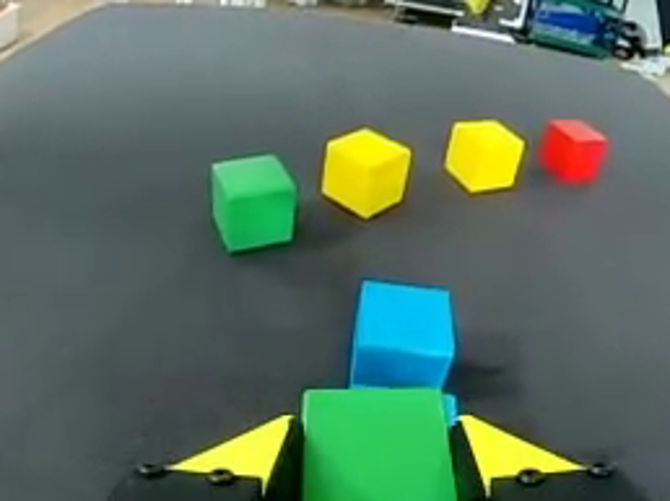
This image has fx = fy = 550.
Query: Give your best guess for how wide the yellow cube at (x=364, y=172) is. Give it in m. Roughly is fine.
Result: 0.04
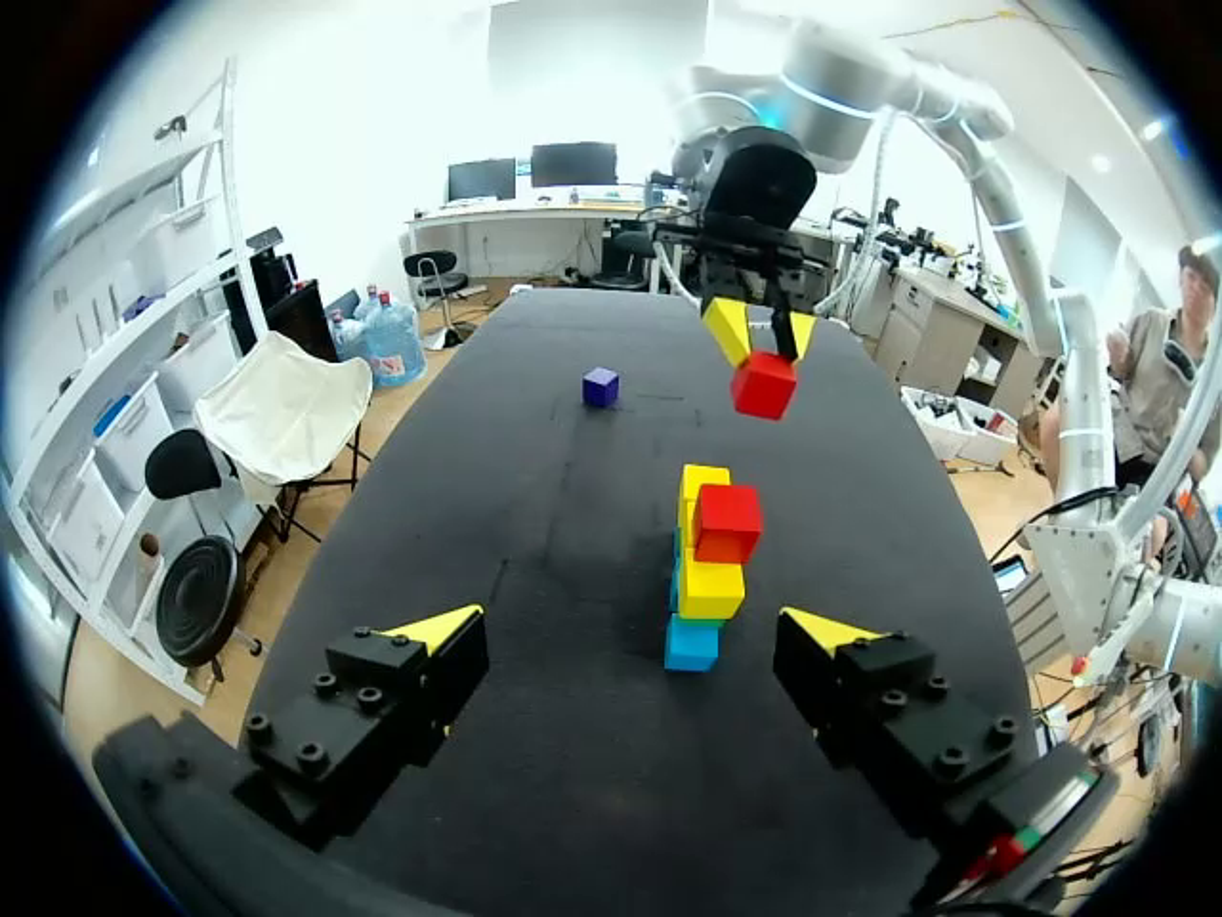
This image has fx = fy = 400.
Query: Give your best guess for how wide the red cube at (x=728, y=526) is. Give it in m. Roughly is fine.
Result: 0.03
